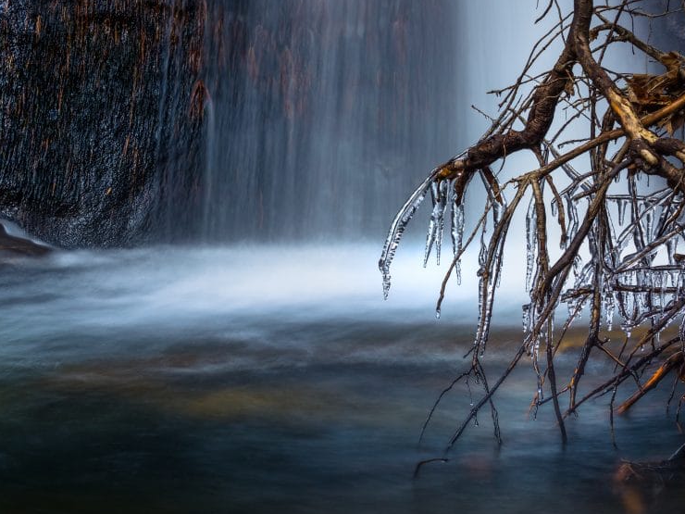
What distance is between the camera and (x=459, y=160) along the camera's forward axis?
106 inches

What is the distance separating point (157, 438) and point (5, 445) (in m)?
0.57

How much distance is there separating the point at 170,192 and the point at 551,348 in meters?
8.09

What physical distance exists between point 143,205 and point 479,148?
7963mm

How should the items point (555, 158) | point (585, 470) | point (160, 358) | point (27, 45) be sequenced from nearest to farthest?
point (555, 158) < point (585, 470) < point (160, 358) < point (27, 45)

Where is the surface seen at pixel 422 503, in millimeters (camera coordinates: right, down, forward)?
(251, 772, 2893)

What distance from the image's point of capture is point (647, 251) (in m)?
2.77

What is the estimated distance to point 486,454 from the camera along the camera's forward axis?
3.33m

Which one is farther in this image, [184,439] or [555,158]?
[184,439]

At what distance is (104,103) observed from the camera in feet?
32.4

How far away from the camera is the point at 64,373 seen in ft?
15.3

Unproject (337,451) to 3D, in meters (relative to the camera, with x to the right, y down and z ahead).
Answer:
(-0.02, 0.72, 3.39)

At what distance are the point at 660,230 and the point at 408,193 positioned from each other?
8.84 m

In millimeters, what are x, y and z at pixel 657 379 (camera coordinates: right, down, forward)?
(1136, 441, 3363)

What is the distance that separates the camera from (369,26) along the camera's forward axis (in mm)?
11000

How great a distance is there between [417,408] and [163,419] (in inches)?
42.4

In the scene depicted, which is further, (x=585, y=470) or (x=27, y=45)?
(x=27, y=45)

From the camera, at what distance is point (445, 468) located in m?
3.18

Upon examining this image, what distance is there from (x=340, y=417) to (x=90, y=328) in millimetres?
2764

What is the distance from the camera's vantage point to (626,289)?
10.4 feet

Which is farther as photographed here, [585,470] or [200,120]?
[200,120]

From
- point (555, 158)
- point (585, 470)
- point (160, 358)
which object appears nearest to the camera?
point (555, 158)

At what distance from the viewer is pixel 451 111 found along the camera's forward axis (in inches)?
463
